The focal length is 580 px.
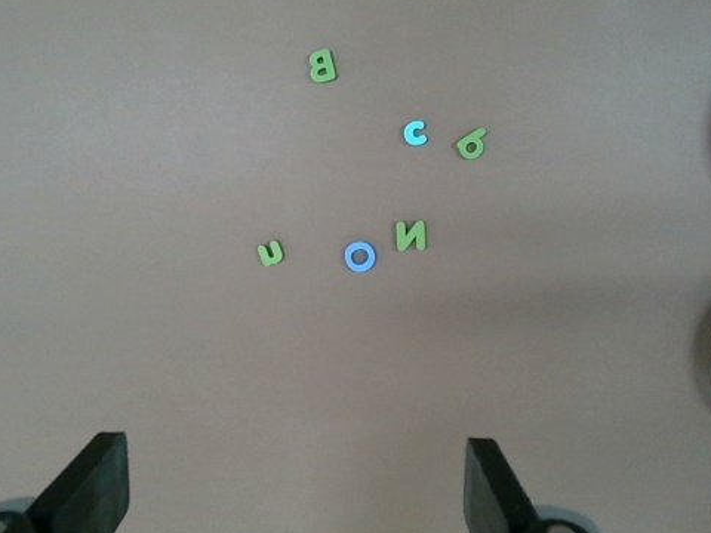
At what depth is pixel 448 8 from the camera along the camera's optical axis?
58.5 centimetres

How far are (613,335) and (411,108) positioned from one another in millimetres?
335

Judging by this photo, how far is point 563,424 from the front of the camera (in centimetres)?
66.5

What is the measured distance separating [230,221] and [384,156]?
18.1cm

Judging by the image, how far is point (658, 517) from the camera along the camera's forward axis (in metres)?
0.685

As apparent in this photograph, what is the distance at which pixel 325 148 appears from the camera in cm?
61.0

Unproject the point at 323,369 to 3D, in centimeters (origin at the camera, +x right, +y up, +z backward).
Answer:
(-3.7, -11.6, -65.4)

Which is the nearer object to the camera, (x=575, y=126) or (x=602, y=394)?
(x=575, y=126)

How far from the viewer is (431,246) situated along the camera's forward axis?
629 millimetres

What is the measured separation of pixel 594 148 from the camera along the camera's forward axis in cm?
61.1

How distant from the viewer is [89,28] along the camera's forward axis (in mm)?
586

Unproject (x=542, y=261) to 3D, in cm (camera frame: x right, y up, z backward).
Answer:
(20.3, 0.6, -63.2)

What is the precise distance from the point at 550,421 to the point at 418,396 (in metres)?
0.153

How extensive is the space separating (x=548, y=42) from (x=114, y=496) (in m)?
0.594

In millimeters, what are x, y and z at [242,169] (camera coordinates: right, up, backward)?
(-123, 105, -613)

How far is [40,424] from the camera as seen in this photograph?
0.666m

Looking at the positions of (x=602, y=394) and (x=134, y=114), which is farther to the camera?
(x=602, y=394)

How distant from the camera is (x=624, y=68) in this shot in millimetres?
596

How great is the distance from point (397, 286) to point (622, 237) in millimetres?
248

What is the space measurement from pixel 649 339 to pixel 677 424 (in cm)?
10.6
